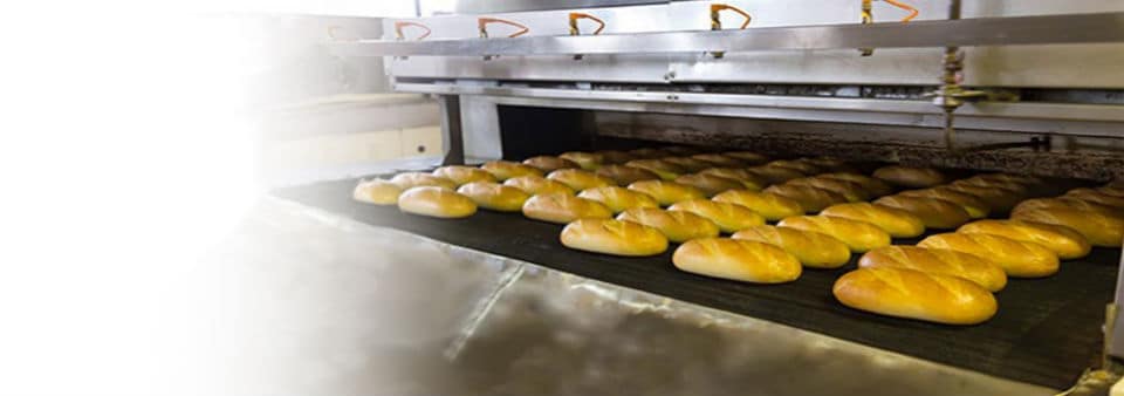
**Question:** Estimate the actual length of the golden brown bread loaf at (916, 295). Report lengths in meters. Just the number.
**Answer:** 0.24

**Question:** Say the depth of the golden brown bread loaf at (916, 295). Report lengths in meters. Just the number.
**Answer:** 1.54

